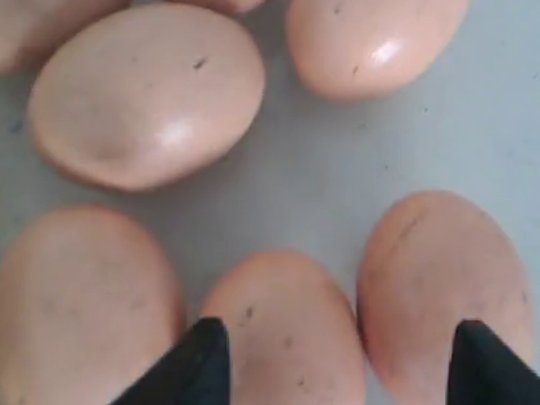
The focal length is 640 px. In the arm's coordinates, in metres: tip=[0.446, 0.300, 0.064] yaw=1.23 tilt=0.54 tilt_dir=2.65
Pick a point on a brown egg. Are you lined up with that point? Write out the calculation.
Brown egg: pixel (148, 97)
Where the gripper would land: (336, 356)
Gap right in the image ≈ -0.042 m
Gap up in the image ≈ 0.055 m
Image right, in the arm's axes = (cos(yaw), sin(yaw)) = (cos(1.23), sin(1.23)) = (0.334, 0.942)
Image up, in the arm's axes = (-sin(yaw), cos(yaw)) = (-0.942, 0.334)
Move = gap right × image right + gap up × image up = -0.042 × (0.334, 0.942) + 0.055 × (-0.942, 0.334) = (-0.066, -0.021) m
Target = tip + move = (0.446, 0.300) + (-0.066, -0.021) = (0.380, 0.279) m
Distance to move = √((-0.066)² + (-0.021)²) = 0.069 m
Lined up (within 0.02 m)? 0.069 ≥ 0.02, so no
